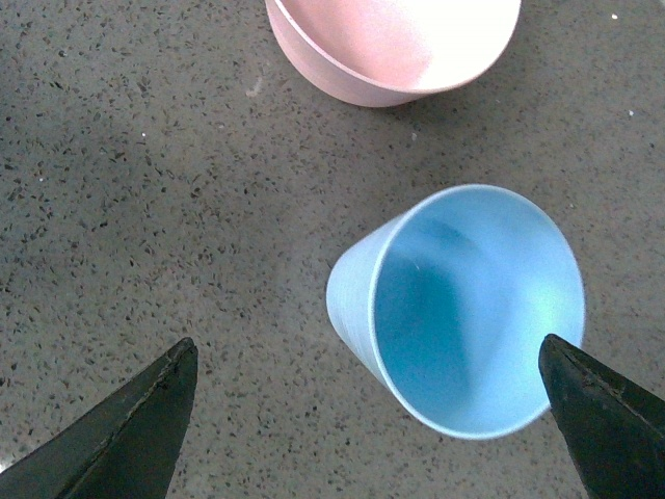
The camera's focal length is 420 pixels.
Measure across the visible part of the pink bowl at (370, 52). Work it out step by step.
True span ~ 9.2 cm
Edge pixels: (285, 53), (500, 53)
Apparent span = 500 - 285 = 215 px
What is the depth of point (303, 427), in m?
0.184
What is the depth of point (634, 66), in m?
0.263
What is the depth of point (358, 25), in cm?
20.4
